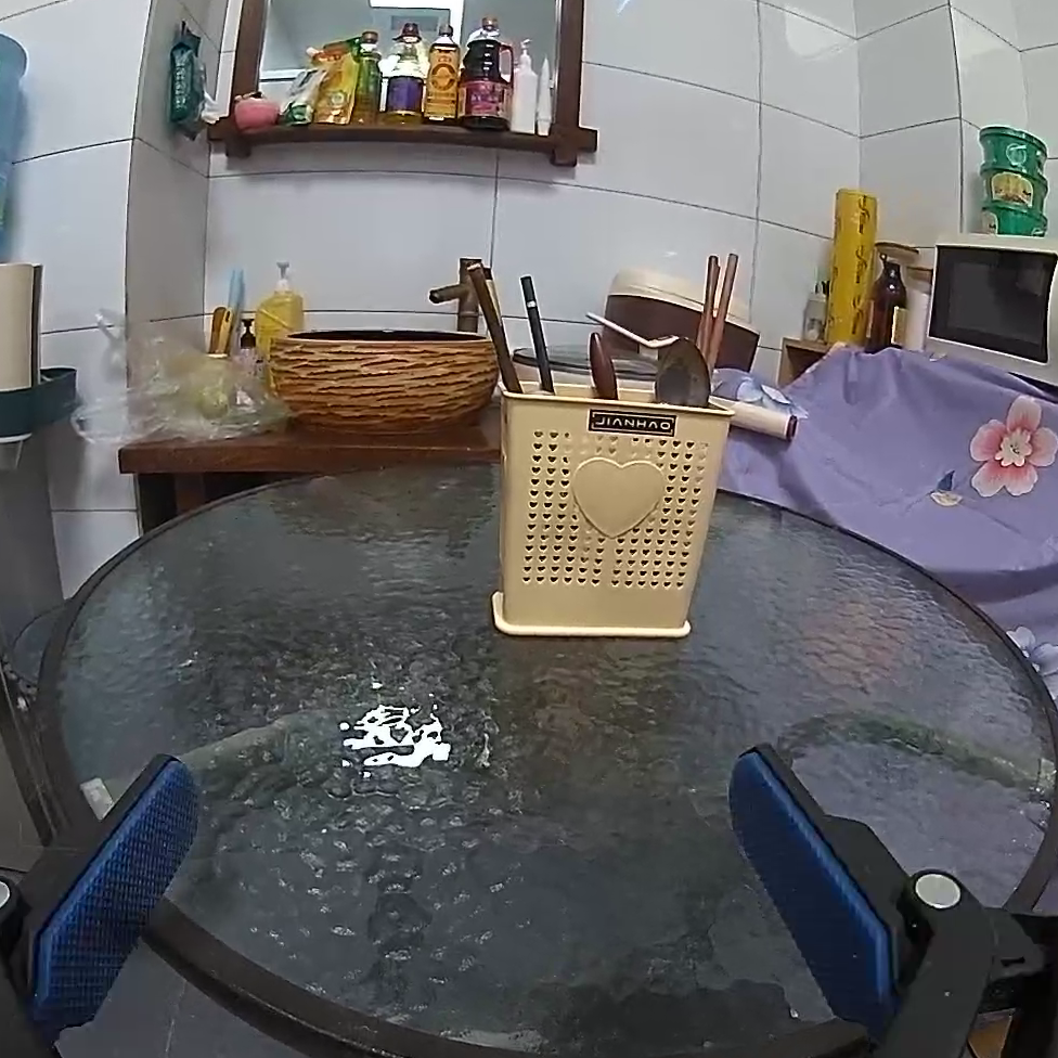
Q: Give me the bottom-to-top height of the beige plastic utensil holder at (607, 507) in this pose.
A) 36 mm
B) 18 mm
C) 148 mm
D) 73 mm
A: C
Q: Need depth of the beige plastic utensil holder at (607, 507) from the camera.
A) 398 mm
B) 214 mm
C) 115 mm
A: A
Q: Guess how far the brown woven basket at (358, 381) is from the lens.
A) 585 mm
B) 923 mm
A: B
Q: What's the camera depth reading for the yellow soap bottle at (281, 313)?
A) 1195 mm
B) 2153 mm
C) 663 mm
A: A
